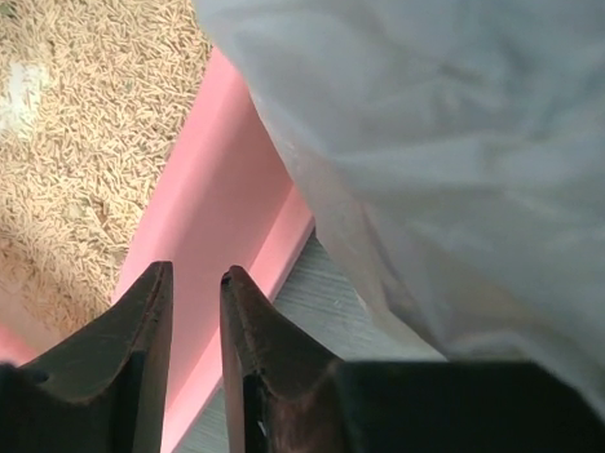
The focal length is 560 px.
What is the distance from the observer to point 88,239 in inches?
13.16

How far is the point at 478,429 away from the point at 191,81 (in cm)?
28.4

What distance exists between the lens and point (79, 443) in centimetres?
4.8

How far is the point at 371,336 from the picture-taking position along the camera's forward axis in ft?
1.018

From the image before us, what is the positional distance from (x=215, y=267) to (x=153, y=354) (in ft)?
0.353

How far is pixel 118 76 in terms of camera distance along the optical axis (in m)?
0.307

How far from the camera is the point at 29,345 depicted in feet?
0.971

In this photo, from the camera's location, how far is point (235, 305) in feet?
0.361

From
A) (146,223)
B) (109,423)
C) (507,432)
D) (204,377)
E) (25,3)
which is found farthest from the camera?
(25,3)

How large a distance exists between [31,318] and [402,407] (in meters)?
0.383

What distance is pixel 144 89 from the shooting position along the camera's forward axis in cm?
30.2

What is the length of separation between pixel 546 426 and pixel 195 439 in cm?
35.2

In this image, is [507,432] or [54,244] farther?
[54,244]

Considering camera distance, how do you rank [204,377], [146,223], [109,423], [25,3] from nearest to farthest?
[109,423], [146,223], [204,377], [25,3]

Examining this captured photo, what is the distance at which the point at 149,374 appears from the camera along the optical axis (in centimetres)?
9.2

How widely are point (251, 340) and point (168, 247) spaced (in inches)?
3.49

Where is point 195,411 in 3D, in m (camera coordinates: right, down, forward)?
(-0.049, 0.084, 0.252)

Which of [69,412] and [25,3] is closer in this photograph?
[69,412]

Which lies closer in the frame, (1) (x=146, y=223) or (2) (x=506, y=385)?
(2) (x=506, y=385)

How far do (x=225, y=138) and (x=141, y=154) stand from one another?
0.517 ft

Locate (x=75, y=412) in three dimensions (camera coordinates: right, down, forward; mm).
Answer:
(-18, 15, 44)

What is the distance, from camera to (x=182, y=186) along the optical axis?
16.6 cm

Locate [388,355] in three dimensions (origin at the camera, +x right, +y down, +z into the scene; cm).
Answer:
(4.4, 6.8, 31.0)
